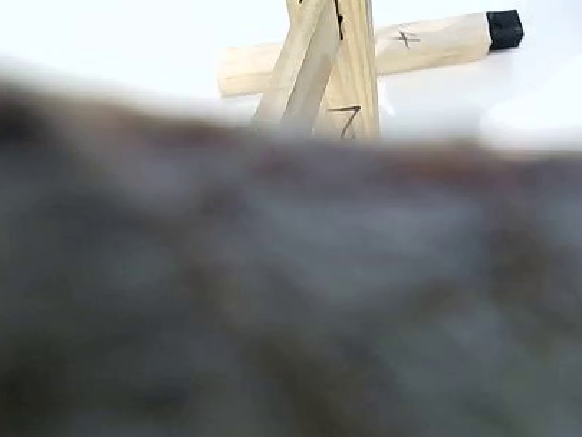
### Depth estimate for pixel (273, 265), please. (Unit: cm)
7.3cm

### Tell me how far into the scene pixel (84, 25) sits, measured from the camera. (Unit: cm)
40.7cm

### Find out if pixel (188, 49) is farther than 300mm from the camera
yes

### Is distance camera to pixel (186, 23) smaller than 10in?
no

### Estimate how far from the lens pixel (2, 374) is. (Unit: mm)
53mm

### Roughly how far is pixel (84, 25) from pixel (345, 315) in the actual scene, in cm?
42.5cm

